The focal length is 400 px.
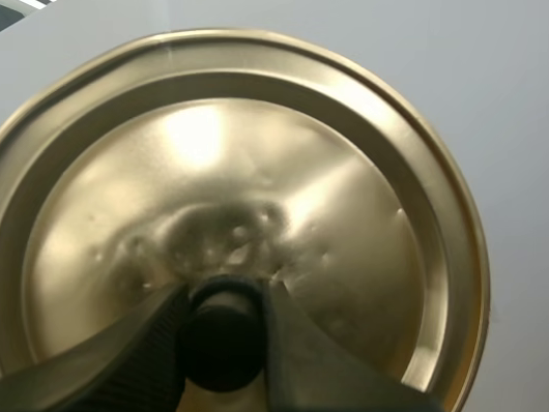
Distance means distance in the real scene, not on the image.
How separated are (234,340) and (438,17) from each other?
286 millimetres

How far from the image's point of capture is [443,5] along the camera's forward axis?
0.294 metres

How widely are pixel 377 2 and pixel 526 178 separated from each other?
0.169 meters

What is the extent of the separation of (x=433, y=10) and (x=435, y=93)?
0.206ft

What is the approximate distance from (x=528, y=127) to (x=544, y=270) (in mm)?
106

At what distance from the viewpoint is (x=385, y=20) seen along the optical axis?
11.47 inches

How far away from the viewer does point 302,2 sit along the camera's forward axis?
28.8 cm

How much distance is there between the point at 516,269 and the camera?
0.959 ft

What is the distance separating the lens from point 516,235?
0.958 feet

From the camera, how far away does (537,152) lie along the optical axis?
296 mm

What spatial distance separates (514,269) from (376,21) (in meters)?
0.206

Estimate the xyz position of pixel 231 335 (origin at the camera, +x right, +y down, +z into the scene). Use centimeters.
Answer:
(-1.2, 3.6, 11.3)

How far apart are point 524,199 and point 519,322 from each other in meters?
0.089

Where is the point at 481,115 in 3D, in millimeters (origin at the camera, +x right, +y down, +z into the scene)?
(152, -67, 294)

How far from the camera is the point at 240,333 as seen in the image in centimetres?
11.3

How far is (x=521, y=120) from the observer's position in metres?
0.296

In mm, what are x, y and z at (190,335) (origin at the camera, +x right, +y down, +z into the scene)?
(-24, 36, 113)

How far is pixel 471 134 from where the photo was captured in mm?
292
